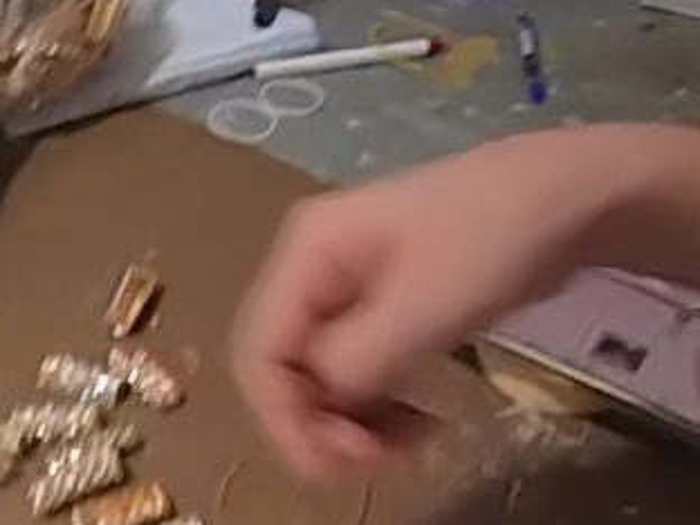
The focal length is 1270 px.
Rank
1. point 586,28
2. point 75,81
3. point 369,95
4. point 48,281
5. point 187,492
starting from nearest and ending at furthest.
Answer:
point 187,492 < point 48,281 < point 75,81 < point 369,95 < point 586,28

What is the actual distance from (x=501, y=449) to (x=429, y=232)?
21.2 cm

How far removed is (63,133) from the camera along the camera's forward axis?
0.74 metres

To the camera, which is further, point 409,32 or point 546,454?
point 409,32

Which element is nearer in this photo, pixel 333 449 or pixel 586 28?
pixel 333 449

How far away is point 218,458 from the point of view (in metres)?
0.53

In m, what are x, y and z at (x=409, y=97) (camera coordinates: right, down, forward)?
(0.038, -0.105, 0.800)

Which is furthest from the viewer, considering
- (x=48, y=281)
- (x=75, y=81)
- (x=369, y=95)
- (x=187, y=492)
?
(x=369, y=95)

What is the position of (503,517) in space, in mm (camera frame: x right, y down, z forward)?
(65, 107, 532)

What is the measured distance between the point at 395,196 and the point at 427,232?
1.6 centimetres

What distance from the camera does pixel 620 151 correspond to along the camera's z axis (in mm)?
385

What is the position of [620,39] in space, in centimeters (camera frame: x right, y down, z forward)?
(19.1, -15.8, 88.2)

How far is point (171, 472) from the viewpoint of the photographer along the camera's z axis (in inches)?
20.88

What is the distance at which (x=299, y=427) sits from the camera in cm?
38.5

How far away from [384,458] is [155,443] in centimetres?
17.8

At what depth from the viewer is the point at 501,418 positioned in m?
0.56

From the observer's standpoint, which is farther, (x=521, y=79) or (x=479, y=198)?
(x=521, y=79)

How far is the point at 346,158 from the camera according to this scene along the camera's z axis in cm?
74.6

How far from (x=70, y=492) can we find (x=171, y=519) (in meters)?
0.04

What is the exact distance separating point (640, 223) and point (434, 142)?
0.39m

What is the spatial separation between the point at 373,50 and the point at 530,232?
473 mm

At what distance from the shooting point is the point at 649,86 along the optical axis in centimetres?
82.4

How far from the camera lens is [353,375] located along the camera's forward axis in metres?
0.37
